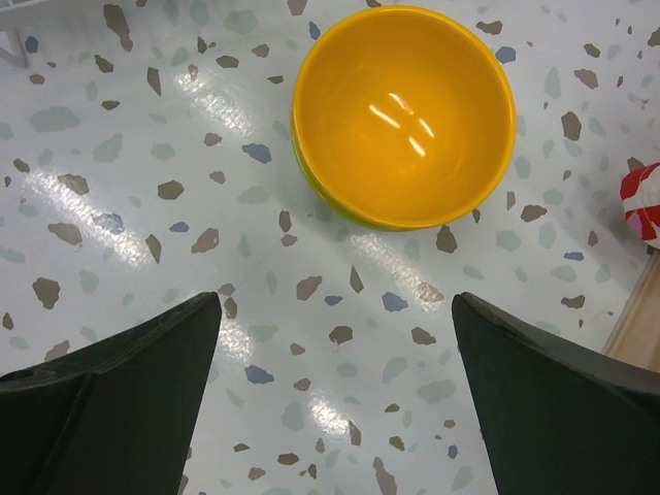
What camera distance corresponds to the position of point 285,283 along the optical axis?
0.879 ft

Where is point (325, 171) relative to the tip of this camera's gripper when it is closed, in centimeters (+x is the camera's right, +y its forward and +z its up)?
(-0.6, 7.4, 6.3)

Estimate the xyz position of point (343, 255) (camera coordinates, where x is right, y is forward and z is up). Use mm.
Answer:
(4, 273, -1)

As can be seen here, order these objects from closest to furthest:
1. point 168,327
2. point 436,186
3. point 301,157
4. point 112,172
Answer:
point 168,327 < point 301,157 < point 436,186 < point 112,172

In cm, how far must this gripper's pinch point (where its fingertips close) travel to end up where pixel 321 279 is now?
12.2

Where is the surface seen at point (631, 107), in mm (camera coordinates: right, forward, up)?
(220, 300, 109)

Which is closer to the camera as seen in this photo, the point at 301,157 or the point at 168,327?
the point at 168,327

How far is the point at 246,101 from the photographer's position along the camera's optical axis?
26.2 centimetres

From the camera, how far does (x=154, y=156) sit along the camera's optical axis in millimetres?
255

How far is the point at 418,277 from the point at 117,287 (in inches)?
7.72

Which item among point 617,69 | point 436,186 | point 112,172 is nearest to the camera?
point 436,186

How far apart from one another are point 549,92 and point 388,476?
297 mm

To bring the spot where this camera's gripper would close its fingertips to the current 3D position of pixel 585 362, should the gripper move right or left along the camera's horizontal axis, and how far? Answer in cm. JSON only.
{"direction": "right", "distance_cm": 5.2}

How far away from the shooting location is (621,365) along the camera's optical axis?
8.2cm

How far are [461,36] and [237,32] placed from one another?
0.471 ft

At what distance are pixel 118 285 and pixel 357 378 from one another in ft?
0.55

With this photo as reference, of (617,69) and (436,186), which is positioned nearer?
(436,186)

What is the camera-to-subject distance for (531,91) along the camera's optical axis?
0.29 m

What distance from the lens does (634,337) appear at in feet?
0.93

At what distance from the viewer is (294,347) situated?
27.0cm

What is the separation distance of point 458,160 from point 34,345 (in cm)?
27.8

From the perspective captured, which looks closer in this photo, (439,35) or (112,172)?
(439,35)

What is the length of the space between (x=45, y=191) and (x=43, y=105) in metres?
0.05

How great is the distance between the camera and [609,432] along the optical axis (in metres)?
0.06

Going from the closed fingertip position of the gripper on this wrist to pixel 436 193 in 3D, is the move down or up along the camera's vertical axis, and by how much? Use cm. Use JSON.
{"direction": "up", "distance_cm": 5.1}

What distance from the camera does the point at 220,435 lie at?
0.866 feet

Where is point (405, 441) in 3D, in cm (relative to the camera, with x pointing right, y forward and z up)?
(4.7, 28.2, -13.1)
